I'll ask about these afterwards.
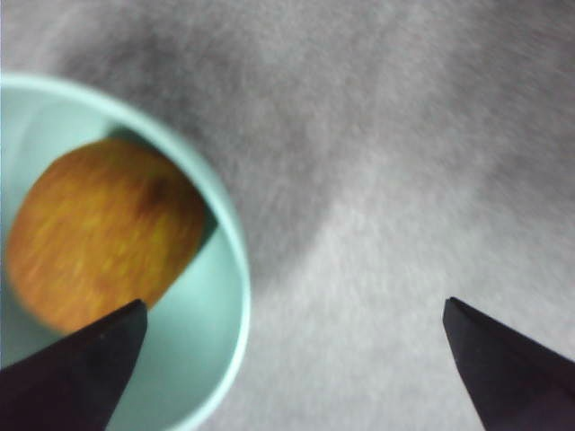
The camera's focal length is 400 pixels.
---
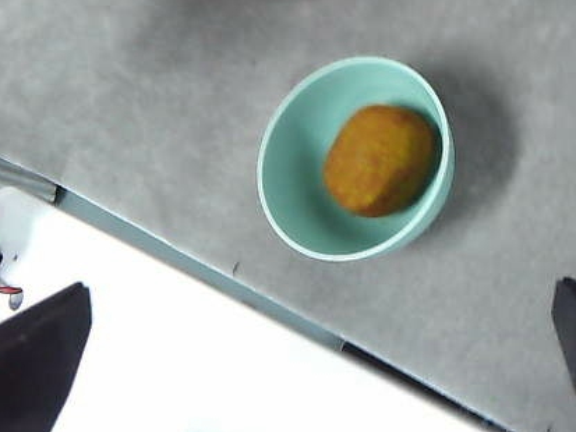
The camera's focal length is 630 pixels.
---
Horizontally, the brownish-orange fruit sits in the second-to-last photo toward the left.
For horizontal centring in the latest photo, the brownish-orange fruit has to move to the left.
